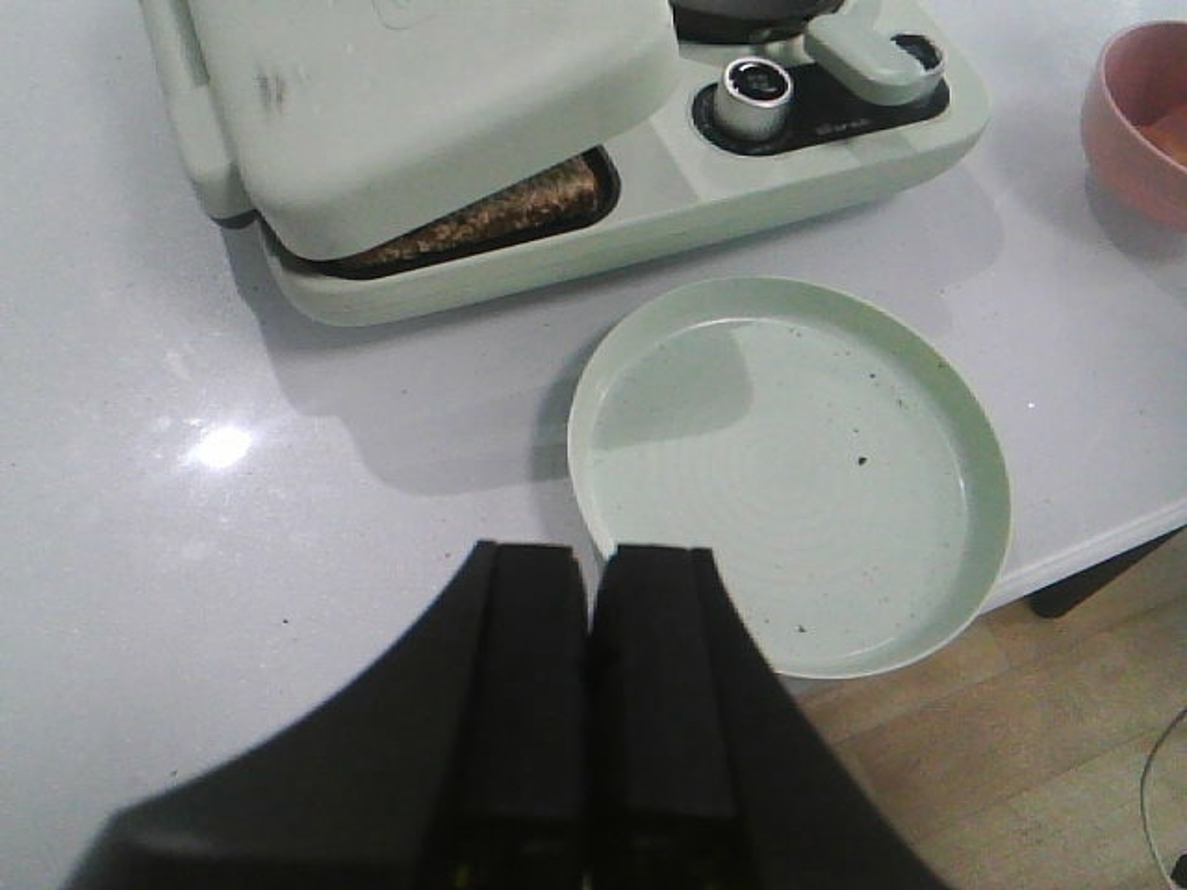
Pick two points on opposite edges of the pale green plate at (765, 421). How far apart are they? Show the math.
Real size ≈ 18.1 cm
Edges: (605, 340), (984, 594)
Size in pixels = √((984 - 605)² + (594 - 340)²) = 456 px
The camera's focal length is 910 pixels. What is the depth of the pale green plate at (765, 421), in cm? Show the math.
Depth = focal length × real size / size in pixels = 910 × 18.1 / 456 = 36.1 cm
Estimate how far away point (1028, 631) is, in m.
1.189
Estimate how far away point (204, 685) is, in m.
0.320
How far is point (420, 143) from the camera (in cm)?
31.2
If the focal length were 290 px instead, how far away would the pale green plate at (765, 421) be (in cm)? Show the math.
Depth = focal length × real size / size in pixels = 290 × 18.1 / 456 = 11.5 cm
